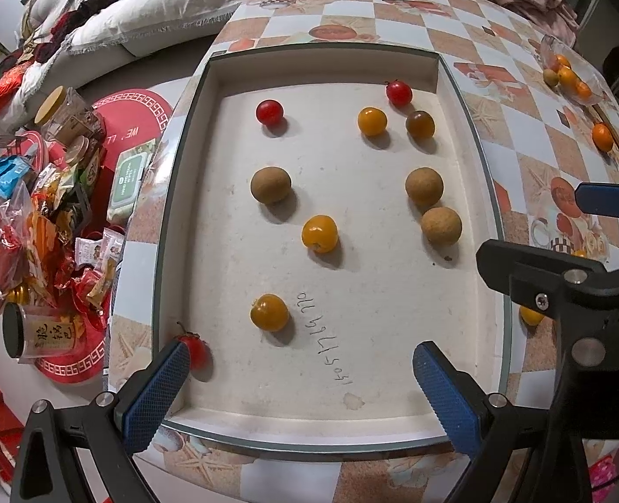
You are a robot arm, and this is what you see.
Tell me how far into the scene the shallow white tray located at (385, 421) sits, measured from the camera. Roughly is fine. About 6 inches.
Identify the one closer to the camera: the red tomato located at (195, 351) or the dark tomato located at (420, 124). The red tomato is closest.
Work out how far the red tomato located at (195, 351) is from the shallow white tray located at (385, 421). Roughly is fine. Roughly 5 inches in a straight line.
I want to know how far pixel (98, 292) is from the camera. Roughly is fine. Around 13 inches.
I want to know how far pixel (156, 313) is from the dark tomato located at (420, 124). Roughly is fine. ~9 inches
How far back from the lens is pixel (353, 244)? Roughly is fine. 7 inches, roughly.
